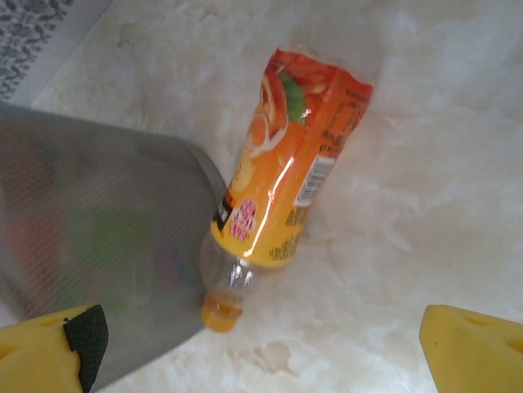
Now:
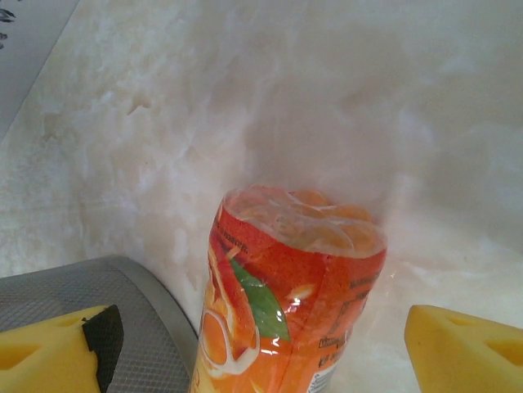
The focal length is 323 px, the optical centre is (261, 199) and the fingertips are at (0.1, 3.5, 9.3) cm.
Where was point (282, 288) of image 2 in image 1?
[307, 85]
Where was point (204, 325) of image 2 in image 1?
[252, 126]
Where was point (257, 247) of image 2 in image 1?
[296, 62]
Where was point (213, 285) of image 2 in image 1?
[263, 97]
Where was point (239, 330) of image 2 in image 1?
[276, 118]
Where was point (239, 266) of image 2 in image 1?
[283, 75]
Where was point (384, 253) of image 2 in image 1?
[370, 89]
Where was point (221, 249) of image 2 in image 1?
[273, 70]
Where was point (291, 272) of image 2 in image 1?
[313, 75]
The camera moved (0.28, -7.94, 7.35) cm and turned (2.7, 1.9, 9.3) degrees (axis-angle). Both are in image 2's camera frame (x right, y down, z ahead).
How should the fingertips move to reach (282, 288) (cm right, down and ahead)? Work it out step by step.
Match in image 1: (307, 85)
Lens distortion: small
Without the rotation = (307, 85) rotated by (-2.7, -1.9, -9.3) degrees = (278, 97)
Shift in y = 97 - 288 = -191 px
Pixels from centre = 97 - 199 = -102 px
Depth = (focal length · move down - pixels from centre · move ahead) / shift = (323 · (-7.94) - (-102) · 7.35) / (-191) = (-2564.62 - (-749.7)) / (-191) = -1814.92 / (-191) = 9.5 cm
Right of the camera = (x - centre x) · depth / focal length = (282 - 261) · 9.5 / 323 = 0.6 cm
Down from the camera = (y - centre y) · depth / focal length = (288 - 199) · 9.5 / 323 = 2.6 cm
From the fingertips = (right, down, depth) - fingertips = (0.6, 2.6, 9.5) - (0.1, 3.5, 9.3) = (0.5, -0.9, 0.2) cm
Would the fingertips close on that exact spot? maybe
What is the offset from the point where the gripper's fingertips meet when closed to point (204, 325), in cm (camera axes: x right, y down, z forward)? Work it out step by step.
Match in image 1: (252, 126)
Lens distortion: small
Without the rotation = (252, 126) rotated by (-2.7, -1.9, -9.3) degrees = (231, 145)
Shift in y = 145 - 325 = -180 px
Pixels from centre = 145 - 199 = -54 px
Depth = (focal length · move down - pixels from centre · move ahead) / shift = (323 · (-7.94) - (-54) · 7.35) / (-180) = (-2564.62 - (-396.9)) / (-180) = -2167.72 / (-180) = 12.0 cm
Right of the camera = (x - centre x) · depth / focal length = (204 - 261) · 12.0 / 323 = -2.1 cm
Down from the camera = (y - centre y) · depth / focal length = (325 - 199) · 12.0 / 323 = 4.7 cm
From the fingertips = (right, down, depth) - fingertips = (-2.1, 4.7, 12.0) - (0.1, 3.5, 9.3) = (-2.2, 1.2, 2.7) cm
Would the fingertips close on that exact spot? no
